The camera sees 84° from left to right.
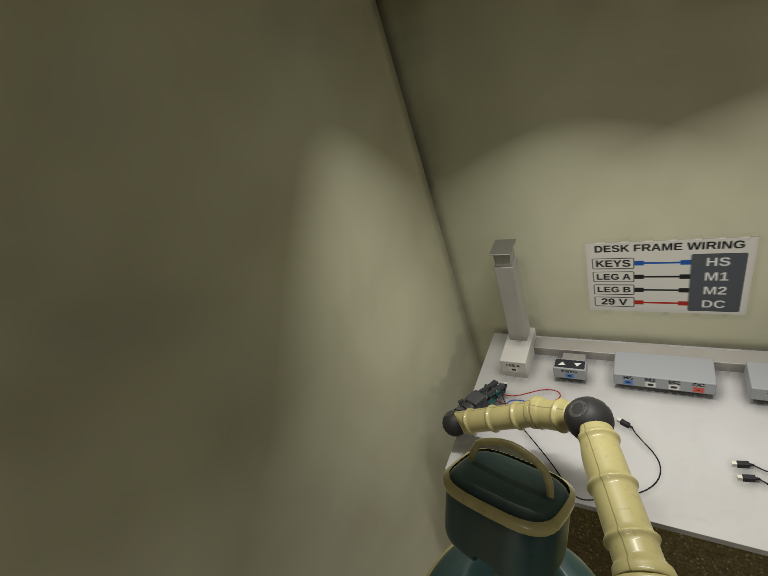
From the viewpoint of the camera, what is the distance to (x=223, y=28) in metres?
0.823

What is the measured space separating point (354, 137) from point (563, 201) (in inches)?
28.71

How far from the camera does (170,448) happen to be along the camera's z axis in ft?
2.426

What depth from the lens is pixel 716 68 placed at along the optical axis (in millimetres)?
1043

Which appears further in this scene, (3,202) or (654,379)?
(654,379)

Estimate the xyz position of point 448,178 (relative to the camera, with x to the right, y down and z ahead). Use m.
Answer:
(0.235, -0.399, 1.542)

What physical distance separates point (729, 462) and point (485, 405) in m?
0.684

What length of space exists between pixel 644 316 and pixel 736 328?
267 mm

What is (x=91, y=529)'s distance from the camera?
63.5 cm

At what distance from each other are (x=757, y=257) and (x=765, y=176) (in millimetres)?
263

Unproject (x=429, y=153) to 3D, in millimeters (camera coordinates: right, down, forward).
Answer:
(162, -480, 1512)

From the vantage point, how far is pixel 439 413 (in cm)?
170.6

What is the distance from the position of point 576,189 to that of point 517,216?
0.216m

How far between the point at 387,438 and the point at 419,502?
385 mm

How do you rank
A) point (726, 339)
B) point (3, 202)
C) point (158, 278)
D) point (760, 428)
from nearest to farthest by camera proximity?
1. point (3, 202)
2. point (158, 278)
3. point (760, 428)
4. point (726, 339)

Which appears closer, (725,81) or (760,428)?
(725,81)

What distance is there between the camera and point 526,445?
141.7 cm

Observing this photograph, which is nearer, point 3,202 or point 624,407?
point 3,202

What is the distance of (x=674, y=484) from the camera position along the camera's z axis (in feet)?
3.880

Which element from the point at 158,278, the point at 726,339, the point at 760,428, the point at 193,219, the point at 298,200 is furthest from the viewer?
the point at 726,339

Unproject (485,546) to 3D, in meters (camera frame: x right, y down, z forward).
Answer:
(0.137, 0.349, 0.572)

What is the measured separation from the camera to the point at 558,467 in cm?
132.4

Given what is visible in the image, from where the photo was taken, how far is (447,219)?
5.425 feet
